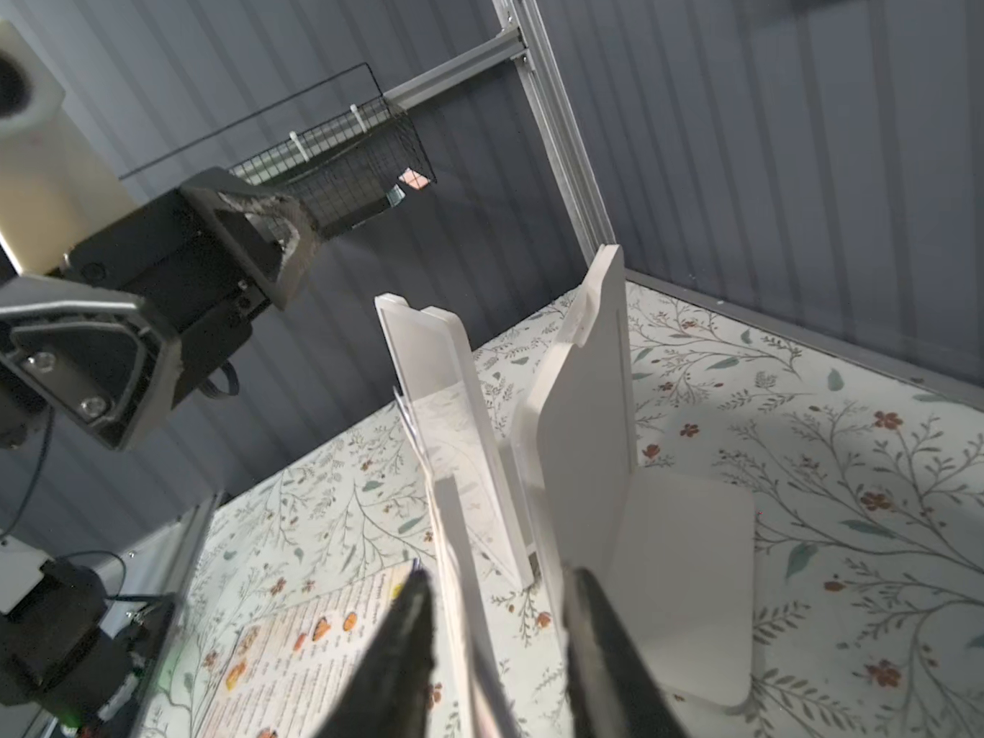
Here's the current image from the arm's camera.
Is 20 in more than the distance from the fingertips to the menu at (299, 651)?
yes
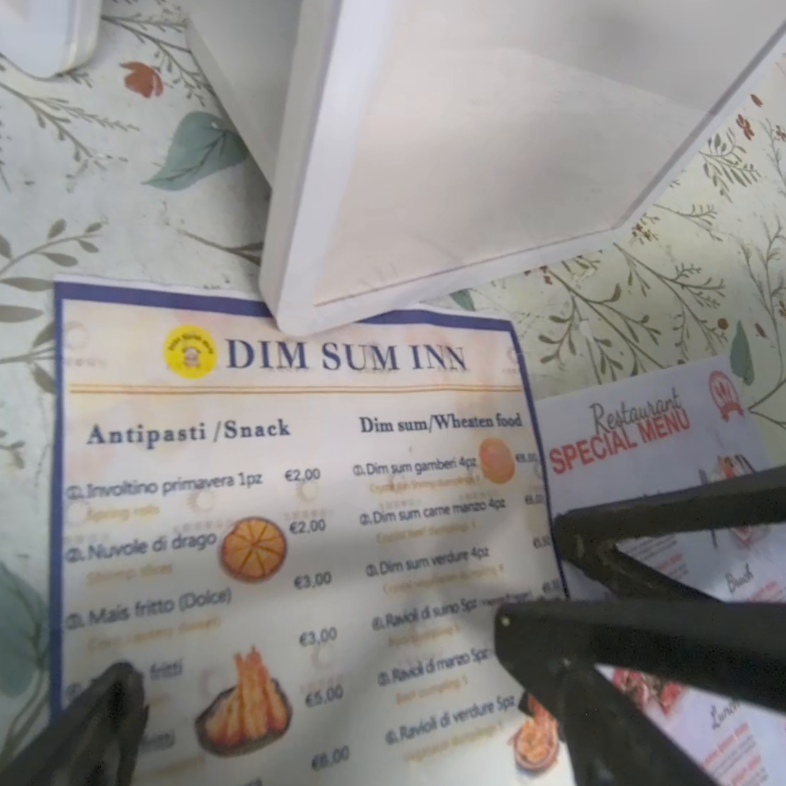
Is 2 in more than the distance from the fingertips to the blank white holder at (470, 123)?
no
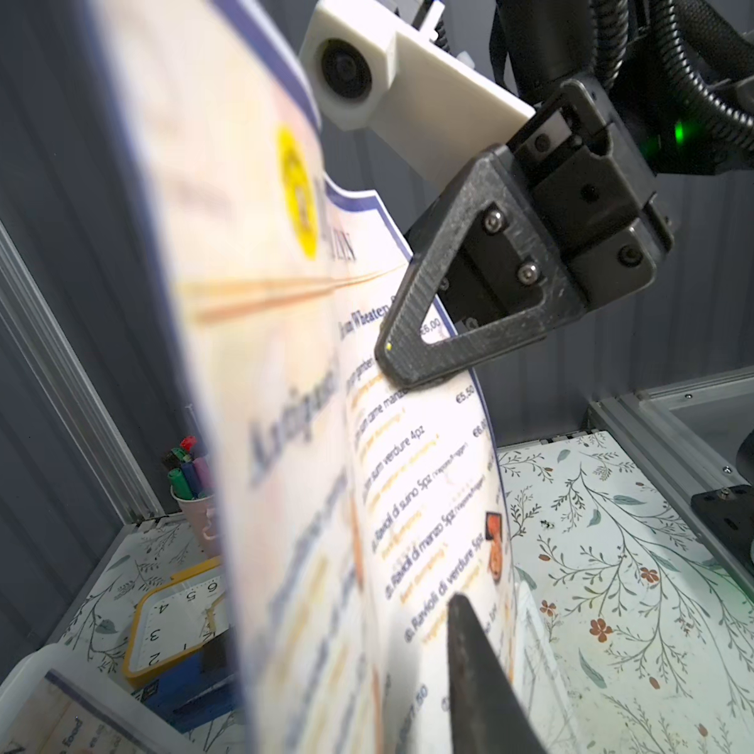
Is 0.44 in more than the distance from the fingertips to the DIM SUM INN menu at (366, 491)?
no
